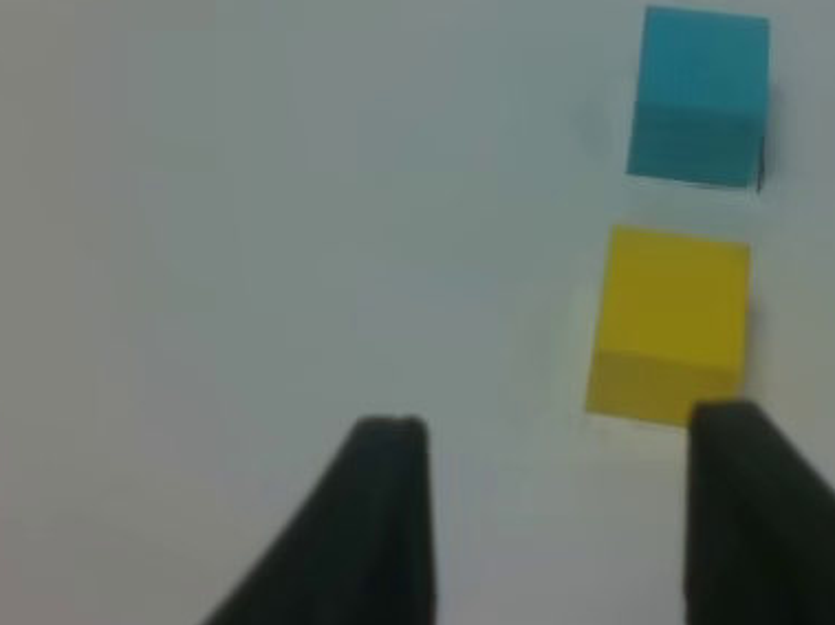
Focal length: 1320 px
Input: What is the direct line distance between the sky-blue block near (697,95) and the yellow block near (673,322)? Give it in cm.
Output: Approx. 8.0 cm
Input: open gripper how much for the yellow block near (673,322)? Give it in cm.
Output: Approx. 4.0 cm
Input: How far off is the yellow block near (673,322) from whoever took this picture? Give it in cm.
Output: Approx. 36.4 cm
Input: What is the distance between the camera and the sky-blue block near (697,95)? Give it in cm.
Output: Approx. 41.1 cm
